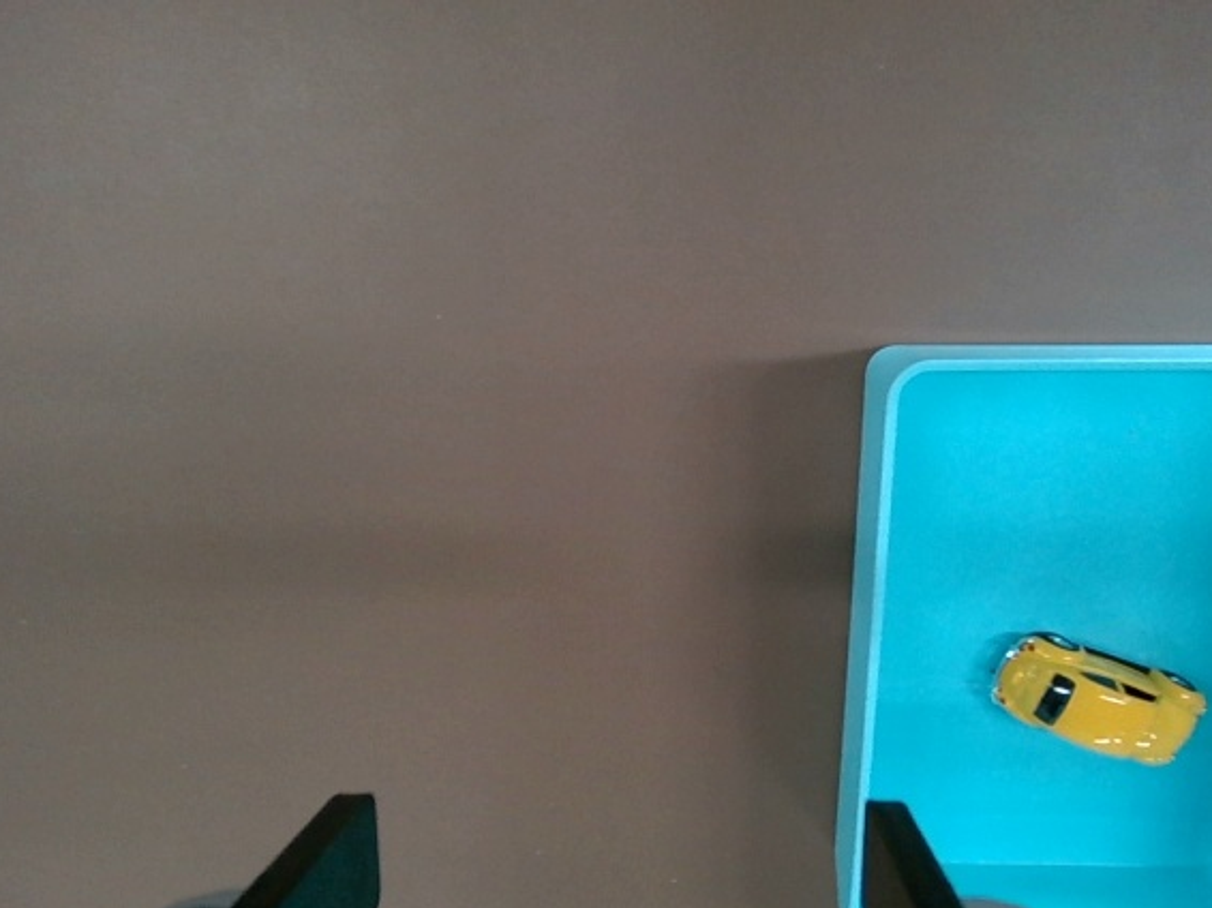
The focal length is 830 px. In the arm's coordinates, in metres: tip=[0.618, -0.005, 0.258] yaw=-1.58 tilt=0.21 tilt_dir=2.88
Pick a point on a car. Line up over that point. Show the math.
Car: at (1112, 705)
Where the gripper would land: (680, 475)
Gap right in the image ≈ 0.212 m
Gap up in the image ≈ -0.110 m
Image right, in the arm's axes = (cos(yaw), sin(yaw)) = (cos(-1.58), sin(-1.58)) = (-0.009, -1.000)
Image up, in the arm's axes = (-sin(yaw), cos(yaw)) = (1.000, -0.009)
Move = gap right · image right + gap up · image up = 0.212 · (-0.009, -1.000) + (-0.110) · (1.000, -0.009) = (-0.112, -0.211) m
Goal = tip + move = (0.618, -0.005) + (-0.112, -0.211) = (0.506, -0.216) m
Distance to move = √((-0.112)² + (-0.211)²) = 0.239 m
Lined up before moving (within 0.02 m)? 0.239 ≥ 0.02, so no
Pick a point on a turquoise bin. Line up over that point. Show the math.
Turquoise bin: at (1150, 504)
Where the gripper would land: (680, 475)
Gap right in the image ≈ 0.231 m
Gap up in the image ≈ -0.016 m
Image right, in the arm's axes = (cos(yaw), sin(yaw)) = (cos(-1.58), sin(-1.58)) = (-0.009, -1.000)
Image up, in the arm's axes = (-sin(yaw), cos(yaw)) = (1.000, -0.009)
Move = gap right · image right + gap up · image up = 0.231 · (-0.009, -1.000) + (-0.016) · (1.000, -0.009) = (-0.018, -0.231) m
Goal = tip + move = (0.618, -0.005) + (-0.018, -0.231) = (0.600, -0.236) m
Distance to move = √((-0.018)² + (-0.231)²) = 0.232 m
Lined up before moving (within 0.02 m)? 0.232 ≥ 0.02, so no
